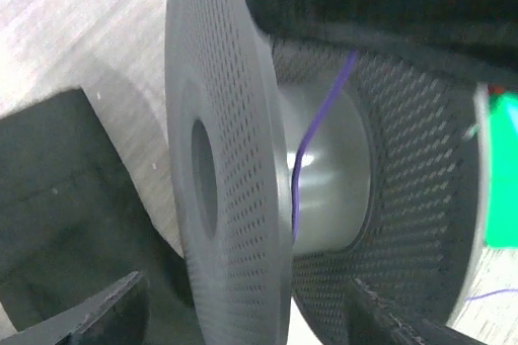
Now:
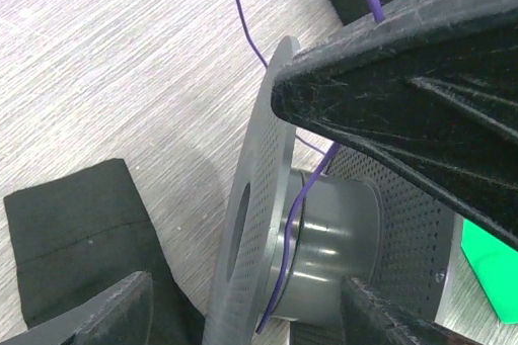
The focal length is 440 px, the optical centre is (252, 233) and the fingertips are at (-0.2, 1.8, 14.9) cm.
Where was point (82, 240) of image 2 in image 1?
[44, 190]
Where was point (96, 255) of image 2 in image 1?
[64, 206]
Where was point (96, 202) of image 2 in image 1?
[55, 144]
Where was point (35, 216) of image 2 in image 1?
out of view
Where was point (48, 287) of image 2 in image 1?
[12, 246]
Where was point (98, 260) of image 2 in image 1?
[67, 212]
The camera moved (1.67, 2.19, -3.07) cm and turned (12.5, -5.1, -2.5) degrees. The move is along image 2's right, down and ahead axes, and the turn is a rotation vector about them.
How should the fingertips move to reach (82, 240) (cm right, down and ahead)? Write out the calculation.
In image 1: (44, 190)
Lens distortion: small
Corrected for the turn = (44, 190) rotated by (-12.5, 5.1, 2.5) degrees = (90, 278)
Shift in y = 278 - 240 = 38 px
Pixels from centre = 278 - 233 = 45 px
Depth = (focal length · move down - pixels from centre · move ahead) / shift = (440 · 2.19 - 45 · (-3.07)) / 38 = (963.6 - (-138.15)) / 38 = 1101.75 / 38 = 29.0 cm
Right of the camera = (x - centre x) · depth / focal length = (82 - 252) · 29.0 / 440 = -11.2 cm
Down from the camera = (y - centre y) · depth / focal length = (240 - 233) · 29.0 / 440 = 0.5 cm
Offset = (right, down, depth) - fingertips = (-11.2, 0.5, 29.0) - (-0.2, 1.8, 14.9) = (-11.0, -1.3, 14.1) cm
Between the fingers? no
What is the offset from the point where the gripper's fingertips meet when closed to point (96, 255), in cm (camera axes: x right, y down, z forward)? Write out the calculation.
In image 1: (64, 206)
Lens distortion: small
Corrected for the turn = (64, 206) rotated by (-12.5, 5.1, 2.5) degrees = (107, 295)
Shift in y = 295 - 255 = 40 px
Pixels from centre = 295 - 233 = 62 px
Depth = (focal length · move down - pixels from centre · move ahead) / shift = (440 · 2.19 - 62 · (-3.07)) / 40 = (963.6 - (-190.34)) / 40 = 1153.94 / 40 = 28.8 cm
Right of the camera = (x - centre x) · depth / focal length = (96 - 252) · 28.8 / 440 = -10.2 cm
Down from the camera = (y - centre y) · depth / focal length = (255 - 233) · 28.8 / 440 = 1.4 cm
Offset = (right, down, depth) - fingertips = (-10.2, 1.4, 28.8) - (-0.2, 1.8, 14.9) = (-10.0, -0.4, 13.9) cm
Between the fingers? no
